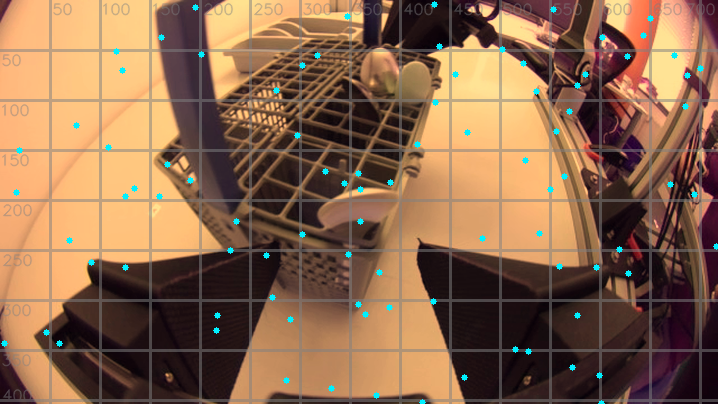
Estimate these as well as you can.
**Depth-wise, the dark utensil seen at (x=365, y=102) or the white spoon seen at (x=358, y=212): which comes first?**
It looks like the white spoon is nearer.

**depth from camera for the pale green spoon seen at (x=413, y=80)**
Approximately 14.4 centimeters.

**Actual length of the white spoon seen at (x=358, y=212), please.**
I make the white spoon seen at (x=358, y=212) about 2.8 centimeters.

